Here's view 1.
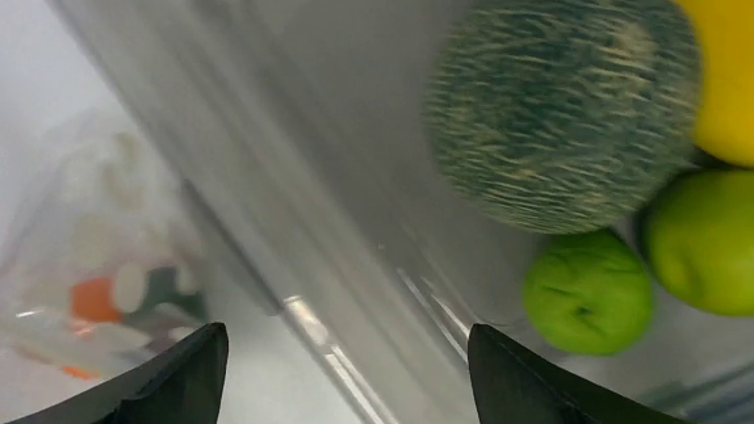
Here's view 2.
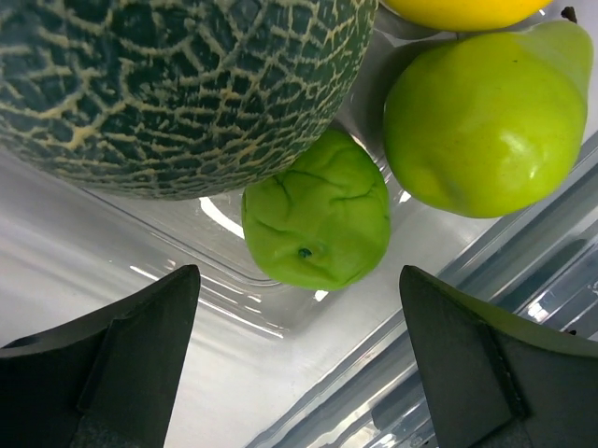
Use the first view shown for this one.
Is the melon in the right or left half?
right
